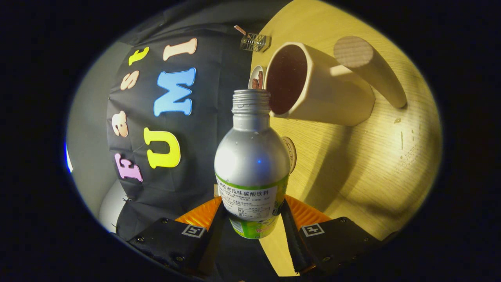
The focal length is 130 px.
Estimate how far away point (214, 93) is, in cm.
66.1
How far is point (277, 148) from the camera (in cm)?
9.3
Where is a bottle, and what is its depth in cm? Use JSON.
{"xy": [251, 161], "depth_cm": 8.4}
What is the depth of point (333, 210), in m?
0.17
